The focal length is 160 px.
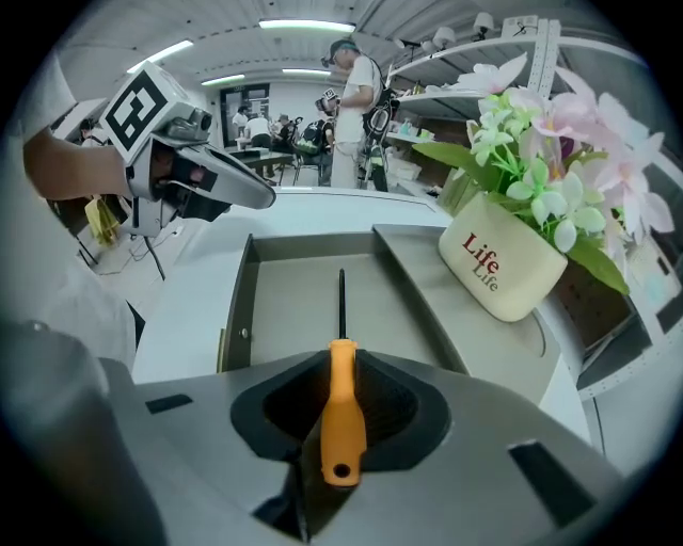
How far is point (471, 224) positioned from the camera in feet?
0.391

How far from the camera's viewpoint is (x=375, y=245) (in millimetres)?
203

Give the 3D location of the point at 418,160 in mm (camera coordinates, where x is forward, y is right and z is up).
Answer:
(1851, 1051, 1546)

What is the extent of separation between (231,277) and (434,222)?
0.417m

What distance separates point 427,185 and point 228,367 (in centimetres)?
200.0

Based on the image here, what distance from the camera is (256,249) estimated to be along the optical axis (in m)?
0.164

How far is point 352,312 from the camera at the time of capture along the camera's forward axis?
15.0 centimetres

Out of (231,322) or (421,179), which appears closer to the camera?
(231,322)

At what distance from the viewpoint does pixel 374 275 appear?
186 mm

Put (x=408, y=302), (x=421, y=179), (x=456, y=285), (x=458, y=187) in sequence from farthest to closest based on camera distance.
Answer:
(x=421, y=179) > (x=458, y=187) > (x=408, y=302) > (x=456, y=285)

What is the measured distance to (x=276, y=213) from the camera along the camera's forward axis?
0.271 meters

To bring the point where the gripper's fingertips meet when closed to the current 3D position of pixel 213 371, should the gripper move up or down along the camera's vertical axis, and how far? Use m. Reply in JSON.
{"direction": "down", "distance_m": 0.027}

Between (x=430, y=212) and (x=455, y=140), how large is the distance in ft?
3.307

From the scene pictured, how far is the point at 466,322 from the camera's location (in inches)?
4.11

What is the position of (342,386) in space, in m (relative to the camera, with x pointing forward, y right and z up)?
(0.096, -0.001, -0.078)

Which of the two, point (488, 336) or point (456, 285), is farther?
point (456, 285)

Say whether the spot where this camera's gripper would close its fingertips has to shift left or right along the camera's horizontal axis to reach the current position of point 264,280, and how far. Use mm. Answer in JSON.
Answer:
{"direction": "left", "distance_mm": 77}

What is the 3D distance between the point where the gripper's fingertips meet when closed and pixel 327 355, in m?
0.010

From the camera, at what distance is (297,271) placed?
0.177m

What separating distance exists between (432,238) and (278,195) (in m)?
0.320

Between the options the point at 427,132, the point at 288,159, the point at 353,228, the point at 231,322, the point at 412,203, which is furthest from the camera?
the point at 288,159

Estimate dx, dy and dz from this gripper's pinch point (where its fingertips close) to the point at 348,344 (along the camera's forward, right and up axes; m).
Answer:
(0.003, 0.011, 0.001)

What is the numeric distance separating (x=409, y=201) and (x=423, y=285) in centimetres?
38.6

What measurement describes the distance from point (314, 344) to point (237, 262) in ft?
0.459

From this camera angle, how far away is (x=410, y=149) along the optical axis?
5.884 ft

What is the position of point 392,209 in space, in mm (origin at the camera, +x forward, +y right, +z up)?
(356, 116, 147)

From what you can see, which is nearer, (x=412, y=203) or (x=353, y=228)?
(x=353, y=228)
